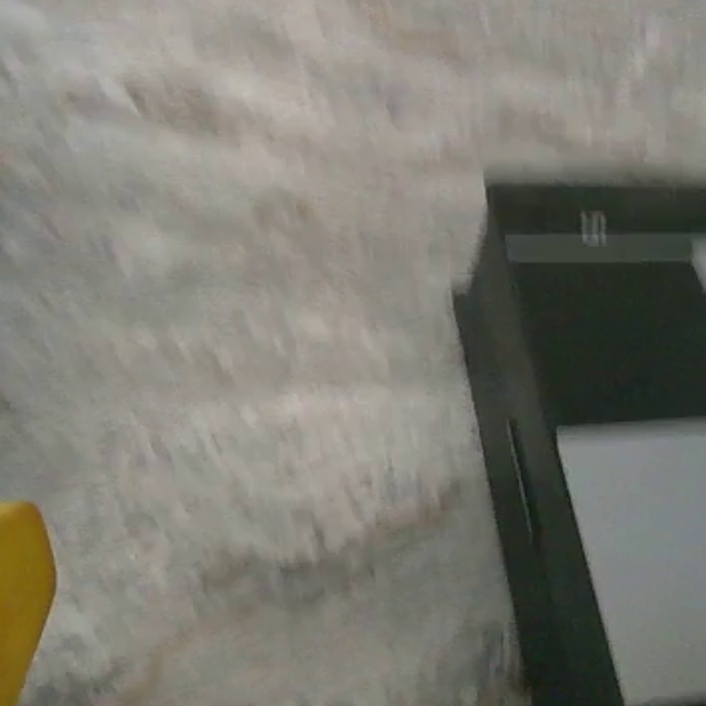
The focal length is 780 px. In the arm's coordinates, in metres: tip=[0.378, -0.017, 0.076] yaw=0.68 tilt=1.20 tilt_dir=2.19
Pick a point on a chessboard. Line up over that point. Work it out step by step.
Chessboard: at (699, 360)
Spot straight below the gripper: (387, 675)
Gap right in the image: about 0.053 m
Gap up in the image: about 0.043 m
Image right, in the arm's axes = (cos(yaw), sin(yaw)) = (cos(0.68), sin(0.68)) = (0.778, 0.629)
Image up, in the arm's axes = (-sin(yaw), cos(yaw)) = (-0.629, 0.778)
Move = gap right * image right + gap up * image up = 0.053 * (0.778, 0.629) + 0.043 * (-0.629, 0.778) = (0.014, 0.067) m
Goal = tip + move = (0.378, -0.017) + (0.014, 0.067) = (0.392, 0.050) m
Distance to move = sqrt(0.014^2 + 0.067^2) = 0.068 m
Already lined up (within 0.02 m)? 0.068 >= 0.02, so no
